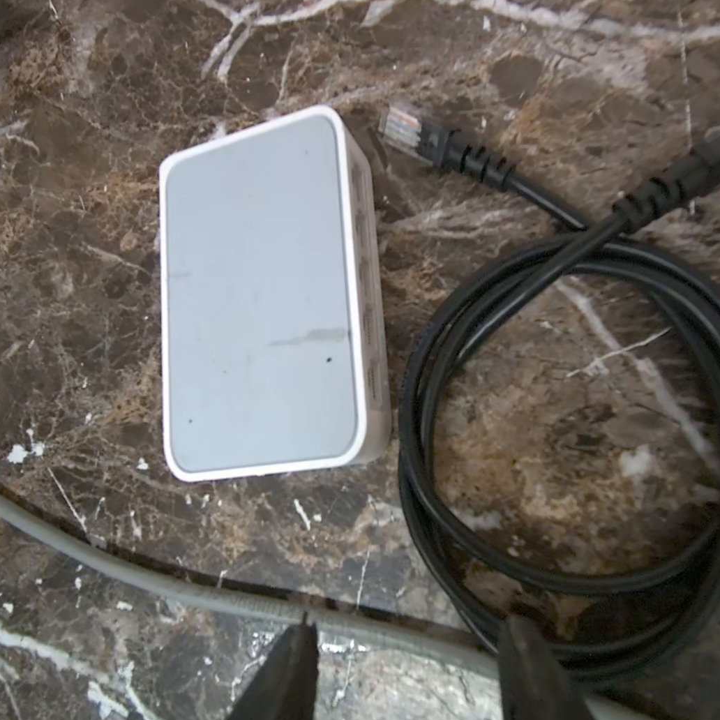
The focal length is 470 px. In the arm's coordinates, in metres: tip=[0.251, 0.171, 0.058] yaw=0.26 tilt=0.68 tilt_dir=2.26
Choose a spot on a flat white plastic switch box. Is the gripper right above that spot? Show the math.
Flat white plastic switch box: at (259, 291)
Going straight down, the gripper lands at: (449, 592)
Error right in the picture ≈ -0.055 m
Error up in the picture ≈ 0.082 m
Picture right, in the arm's axes = (cos(yaw), sin(yaw)) = (cos(0.26), sin(0.26)) = (0.966, 0.257)
Picture up, in the arm's axes = (-sin(yaw), cos(yaw)) = (-0.257, 0.966)
Move = error right * picture right + error up * picture up = -0.055 * (0.966, 0.257) + 0.082 * (-0.257, 0.966) = (-0.074, 0.065) m
Target = tip + move = (0.251, 0.171) + (-0.074, 0.065) = (0.177, 0.236) m
Distance to move = sqrt((-0.074)^2 + 0.065^2) = 0.098 m
Lined up (within 0.02 m)? 0.098 >= 0.02, so no
